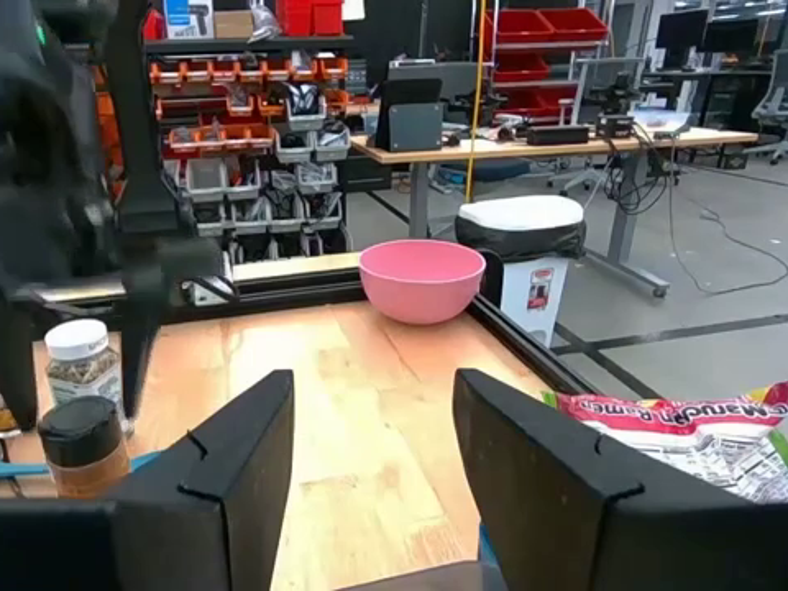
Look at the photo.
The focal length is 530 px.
Operator: The gripper needs to line up with the spice jar at (79,429); what side-to-side move does that take in cm? Round it. Format: JSON Positive means left.
Robot: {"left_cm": 15}
Operator: how far do the fingers have to go forward to get to the white lid at (76,339)
In cm, please. Round it. Format: JSON
Robot: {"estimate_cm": 27}
Operator: How far off is the spice jar at (79,429) from whoever took this picture in cm? Round it. Format: JSON
Robot: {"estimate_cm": 30}
Operator: How much lateral travel brings the tool tip in line with the white lid at (76,339) in cm? Round it. Format: JSON Use signs: + is left.
Robot: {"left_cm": 20}
Operator: To line the tool tip up with the spice jar at (79,429), do you move up or down in the image? Format: JSON
Robot: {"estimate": "down"}
